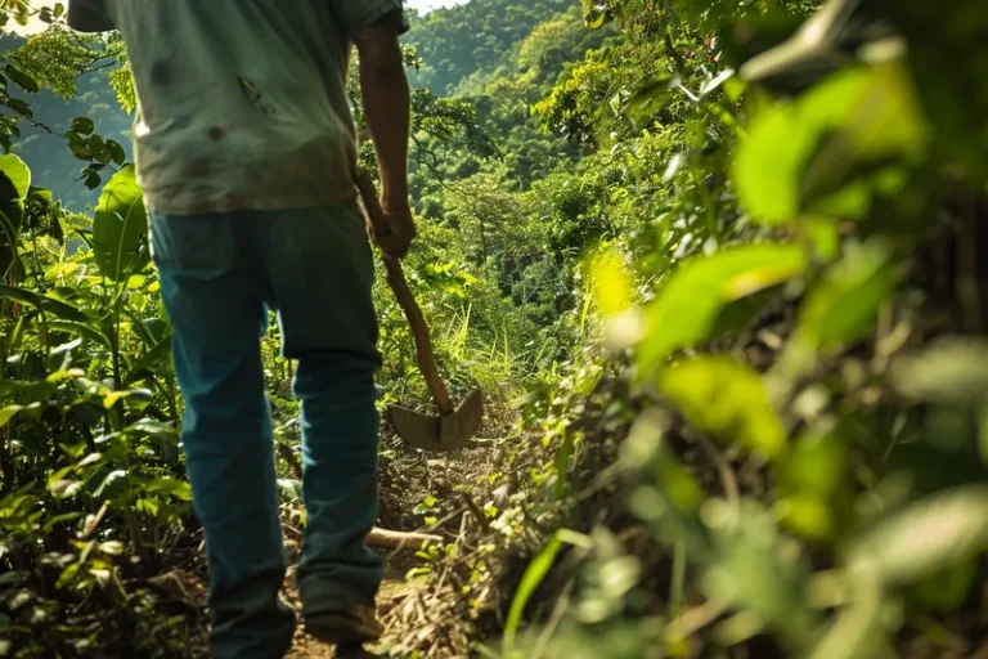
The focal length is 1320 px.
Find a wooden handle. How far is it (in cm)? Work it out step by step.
Pixel: (405, 300)
Endpoints: (362, 171), (447, 413)
Size in pixels = sqrt((447 - 362)**2 + (413 - 171)**2) = 256 px
Physical size ~ 53.9 cm
Depth = focal length * physical size / size in pixels = 1320 * 53.9 / 256 = 277.9 cm
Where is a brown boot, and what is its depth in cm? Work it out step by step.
Pixel: (345, 627)
Endpoints: (305, 626), (384, 628)
Size in pixels = sqrt((384 - 305)**2 + (628 - 626)**2) = 79 px
Physical size ~ 14.0 cm
Depth = focal length * physical size / size in pixels = 1320 * 14.0 / 79 = 233.9 cm
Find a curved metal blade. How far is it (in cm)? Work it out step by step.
Pixel: (440, 425)
Endpoints: (396, 431), (483, 420)
Size in pixels = sqrt((483 - 396)**2 + (431 - 420)**2) = 88 px
Physical size ~ 19.2 cm
Depth = focal length * physical size / size in pixels = 1320 * 19.2 / 88 = 288.0 cm
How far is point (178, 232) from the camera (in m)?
2.44
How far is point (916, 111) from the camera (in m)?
1.23
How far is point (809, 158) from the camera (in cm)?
123.7
